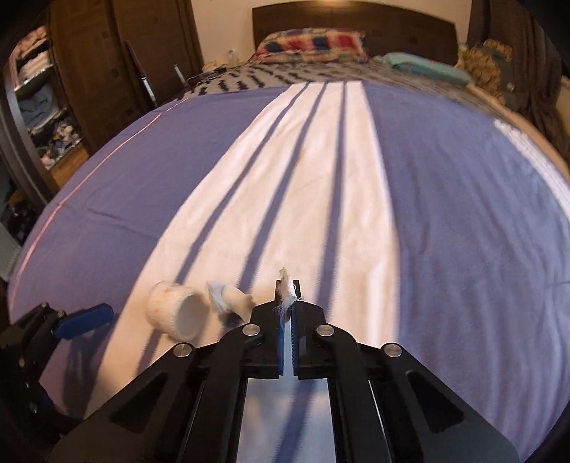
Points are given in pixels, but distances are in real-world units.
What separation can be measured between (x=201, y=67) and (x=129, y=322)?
205.8 cm

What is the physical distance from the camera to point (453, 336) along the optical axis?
0.095 meters

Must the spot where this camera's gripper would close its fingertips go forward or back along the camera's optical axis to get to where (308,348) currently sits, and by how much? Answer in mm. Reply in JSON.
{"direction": "back", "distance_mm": 57}

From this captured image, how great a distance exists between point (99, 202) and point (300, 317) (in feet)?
1.165

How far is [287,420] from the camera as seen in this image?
85 millimetres

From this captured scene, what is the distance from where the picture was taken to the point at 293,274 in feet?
0.473

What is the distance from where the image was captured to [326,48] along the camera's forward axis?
847mm

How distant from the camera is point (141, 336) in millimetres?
124

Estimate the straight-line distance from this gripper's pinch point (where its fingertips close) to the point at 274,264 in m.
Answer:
0.029

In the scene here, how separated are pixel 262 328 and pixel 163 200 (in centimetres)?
20.7

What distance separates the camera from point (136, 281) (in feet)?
0.511

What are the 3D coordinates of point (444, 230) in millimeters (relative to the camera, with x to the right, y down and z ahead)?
(132, -3, 147)

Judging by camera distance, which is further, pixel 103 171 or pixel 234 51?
pixel 234 51

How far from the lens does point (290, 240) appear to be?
0.534 ft

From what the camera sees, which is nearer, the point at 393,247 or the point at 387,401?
the point at 387,401

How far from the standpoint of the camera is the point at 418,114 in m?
0.318

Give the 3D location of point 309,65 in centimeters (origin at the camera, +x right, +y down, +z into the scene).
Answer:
(12.1, -83.2, 84.3)

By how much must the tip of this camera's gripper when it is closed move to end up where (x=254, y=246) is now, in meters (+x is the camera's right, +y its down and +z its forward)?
(-0.024, -0.028, 0.035)

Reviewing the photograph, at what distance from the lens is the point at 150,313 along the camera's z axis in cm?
10.6

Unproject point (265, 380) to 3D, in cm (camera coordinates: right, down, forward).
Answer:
(-1.1, 8.1, 10.2)

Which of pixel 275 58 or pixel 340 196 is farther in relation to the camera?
pixel 275 58

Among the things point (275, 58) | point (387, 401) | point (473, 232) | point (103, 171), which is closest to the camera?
point (387, 401)

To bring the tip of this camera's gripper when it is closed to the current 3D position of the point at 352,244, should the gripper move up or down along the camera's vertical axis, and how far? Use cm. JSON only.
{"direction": "up", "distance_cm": 3.0}

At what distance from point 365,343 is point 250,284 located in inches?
3.23

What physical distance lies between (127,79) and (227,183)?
1.446 metres

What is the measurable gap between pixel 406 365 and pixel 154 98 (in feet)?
5.132

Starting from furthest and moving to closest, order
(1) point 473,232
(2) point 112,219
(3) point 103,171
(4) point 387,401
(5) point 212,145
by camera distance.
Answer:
(3) point 103,171
(5) point 212,145
(2) point 112,219
(1) point 473,232
(4) point 387,401
